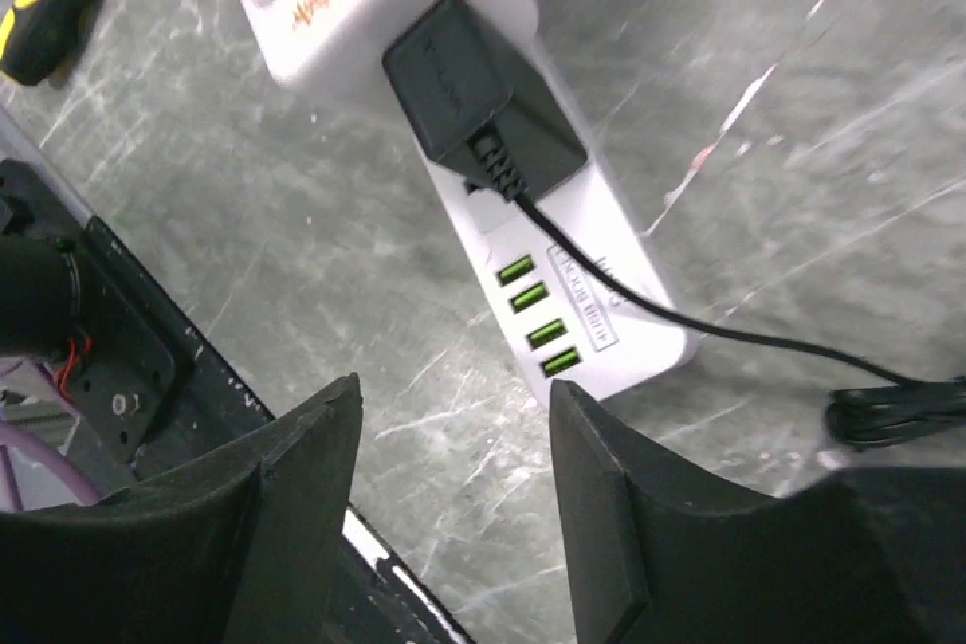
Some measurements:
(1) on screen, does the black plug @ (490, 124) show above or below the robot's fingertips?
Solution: above
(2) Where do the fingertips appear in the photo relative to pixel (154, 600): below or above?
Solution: above
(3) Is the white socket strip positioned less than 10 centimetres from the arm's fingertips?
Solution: yes
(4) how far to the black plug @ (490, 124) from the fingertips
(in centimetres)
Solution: 6.6
